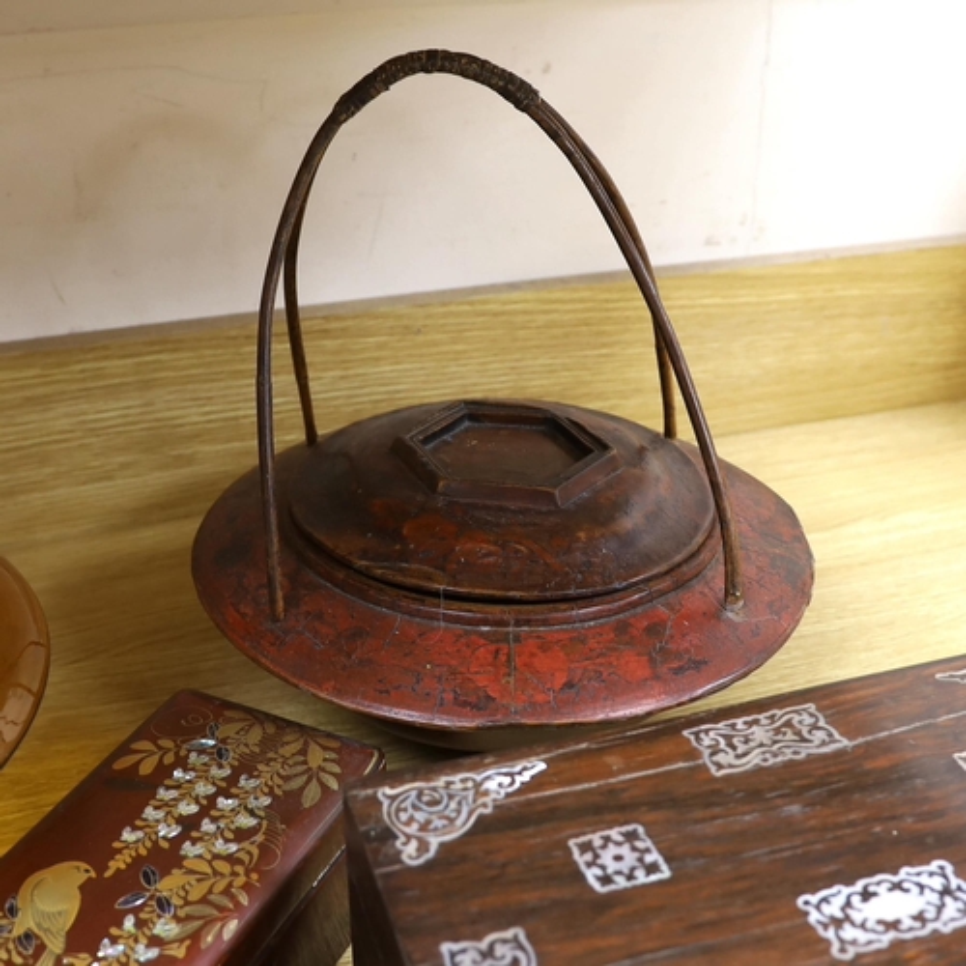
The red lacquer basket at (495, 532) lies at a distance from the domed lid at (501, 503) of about 0.019 m.
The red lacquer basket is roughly 0.297 m across.
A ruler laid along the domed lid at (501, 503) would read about 0.227 m.
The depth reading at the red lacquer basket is 0.873 m.
